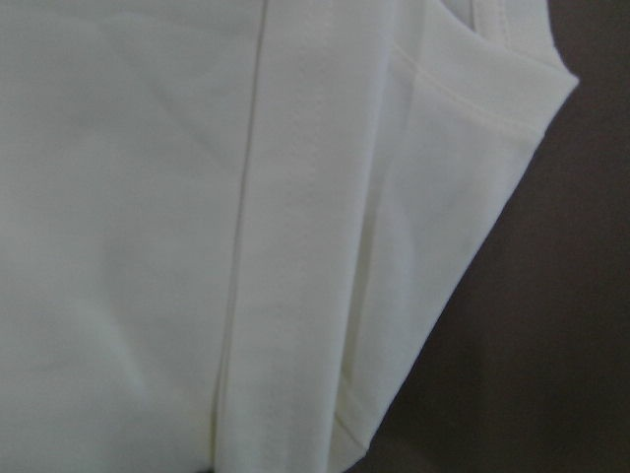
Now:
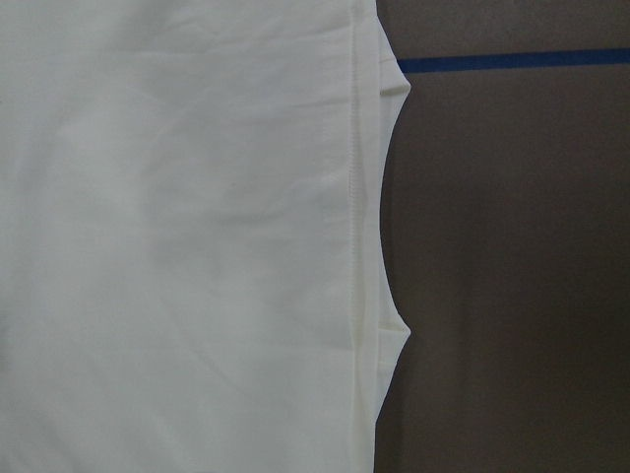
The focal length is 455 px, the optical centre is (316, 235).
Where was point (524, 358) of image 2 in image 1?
out of view
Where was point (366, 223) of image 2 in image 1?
out of view
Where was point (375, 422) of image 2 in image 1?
[476, 245]
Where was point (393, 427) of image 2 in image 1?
[501, 260]
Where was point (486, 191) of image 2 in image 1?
out of view
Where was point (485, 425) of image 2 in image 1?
out of view
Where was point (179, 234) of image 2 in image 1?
out of view
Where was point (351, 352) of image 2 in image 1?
[460, 99]
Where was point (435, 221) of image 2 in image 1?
out of view
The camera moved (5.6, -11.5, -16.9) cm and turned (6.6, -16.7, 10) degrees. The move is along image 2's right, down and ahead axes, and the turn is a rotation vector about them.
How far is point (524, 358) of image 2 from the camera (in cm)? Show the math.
In image 1: out of view, so can't triangulate
Depth ≈ 28.9 cm
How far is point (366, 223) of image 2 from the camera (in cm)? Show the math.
In image 1: out of view, so can't triangulate
Depth ≈ 30.6 cm
